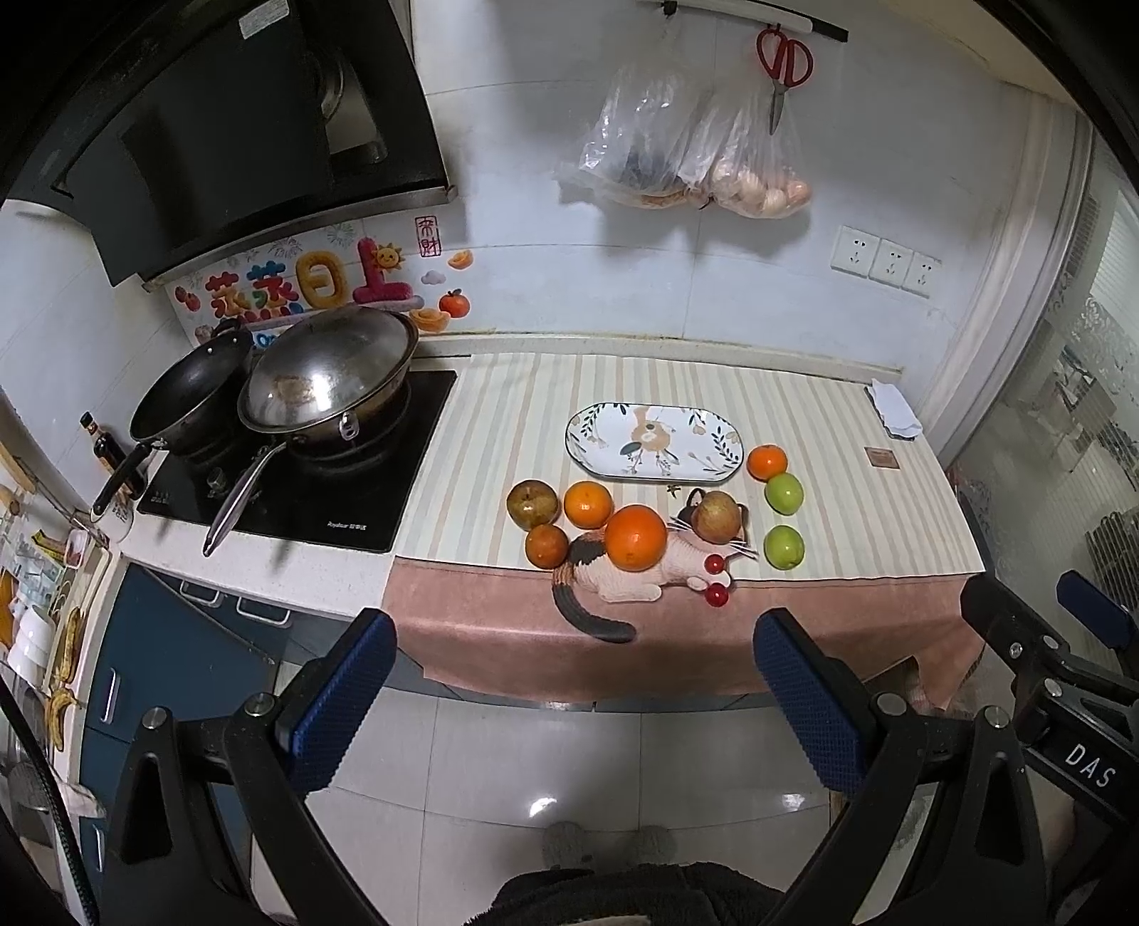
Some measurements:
Horizontal move in the image needed to bring the brownish apple to the pear-like fruit located at (717, 516): right.
the location of the empty oval floral plate located at (654, 440) relative to the pear-like fruit located at (717, 516), in camera left/right, up/down, forward/back: 0.056 meters to the left, 0.110 meters up and 0.147 meters forward
